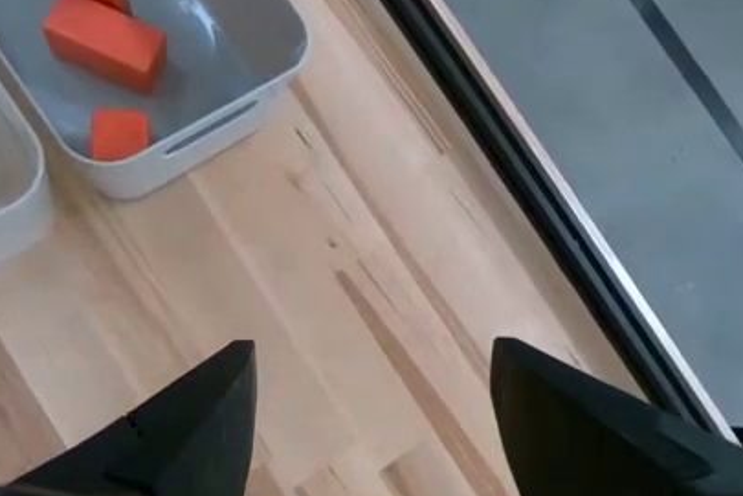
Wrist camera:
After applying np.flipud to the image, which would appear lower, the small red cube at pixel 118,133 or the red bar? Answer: the red bar
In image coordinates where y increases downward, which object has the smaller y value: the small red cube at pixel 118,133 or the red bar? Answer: the red bar
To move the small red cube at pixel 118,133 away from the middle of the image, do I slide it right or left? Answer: left
